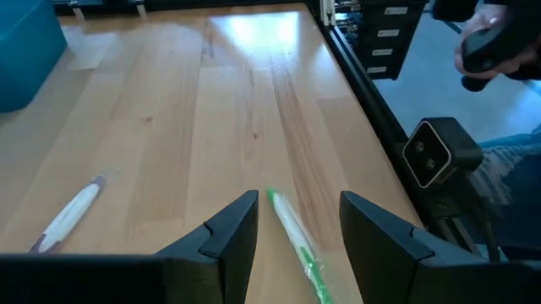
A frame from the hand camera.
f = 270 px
- Judging by depth only, is the green-and-white toothbrush at (294, 236) nearer to the viewer than the dark controller at (486, 46)? Answer yes or no.
- Yes.
- Need the closer of the spot at (350, 203) and the spot at (112, 289) to the camera.
- The spot at (112, 289).
- Which has more distance from the camera: the spot at (521, 194) or the spot at (41, 27)?
- It would be the spot at (521, 194).
- The green-and-white toothbrush at (294, 236) is how far from the spot at (112, 289)? A rough figure will do.
- Approximately 17 cm.
- Range to the spot at (489, 20)? A rough figure will do.
- Somewhere near 24 cm.
